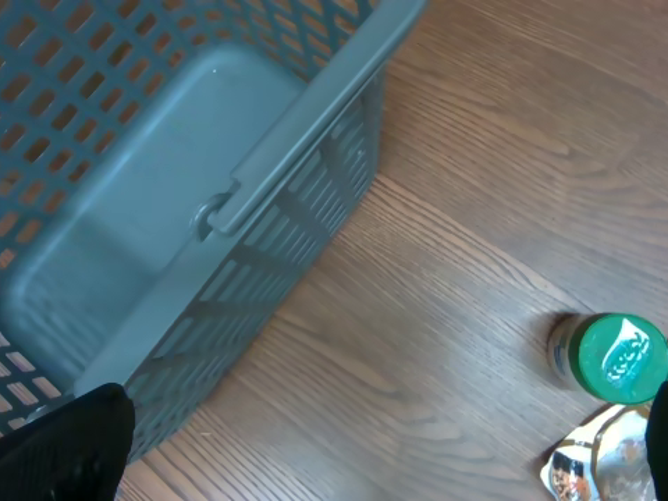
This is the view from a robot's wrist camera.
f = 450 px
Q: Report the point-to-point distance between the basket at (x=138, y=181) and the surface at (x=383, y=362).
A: About 29.3 centimetres.
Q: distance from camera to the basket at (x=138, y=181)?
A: It's 45.6 centimetres away.
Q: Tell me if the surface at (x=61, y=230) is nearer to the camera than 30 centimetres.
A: No
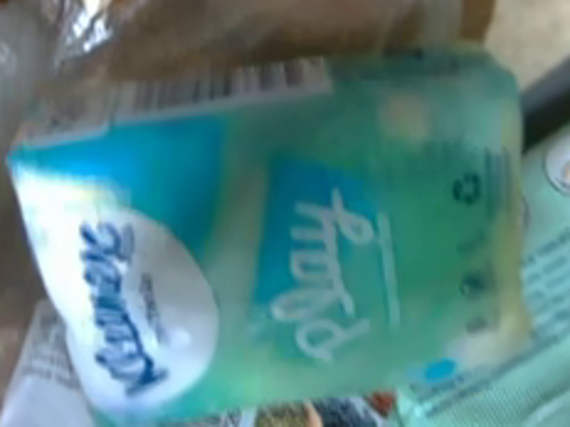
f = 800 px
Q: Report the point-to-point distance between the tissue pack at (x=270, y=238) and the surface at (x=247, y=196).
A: About 0.7 centimetres.
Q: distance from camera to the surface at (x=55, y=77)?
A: It's 15.7 centimetres away.
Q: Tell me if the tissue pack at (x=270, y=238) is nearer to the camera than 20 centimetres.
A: Yes
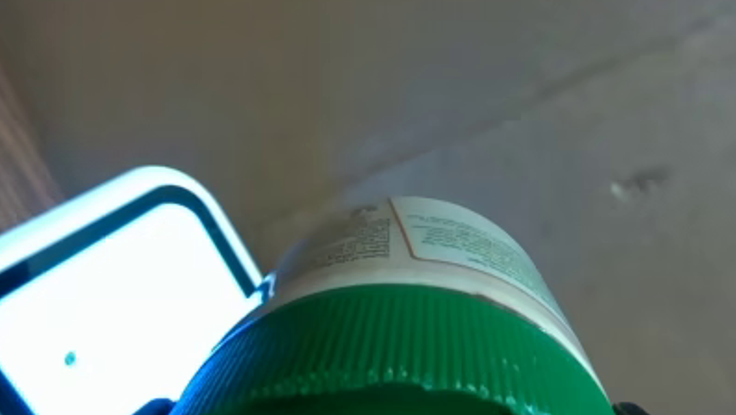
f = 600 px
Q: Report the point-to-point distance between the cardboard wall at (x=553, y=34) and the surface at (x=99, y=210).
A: About 17.3 centimetres.
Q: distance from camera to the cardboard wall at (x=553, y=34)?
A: It's 23.1 centimetres away.
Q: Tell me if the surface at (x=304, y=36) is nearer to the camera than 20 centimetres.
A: No
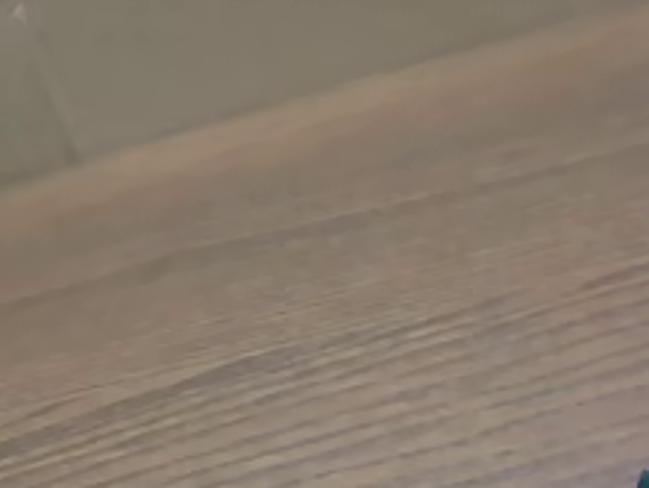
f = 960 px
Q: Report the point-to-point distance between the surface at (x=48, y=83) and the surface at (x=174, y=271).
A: About 20.6 centimetres.
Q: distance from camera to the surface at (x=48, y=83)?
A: It's 61.3 centimetres away.
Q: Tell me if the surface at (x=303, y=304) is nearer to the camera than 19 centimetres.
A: No
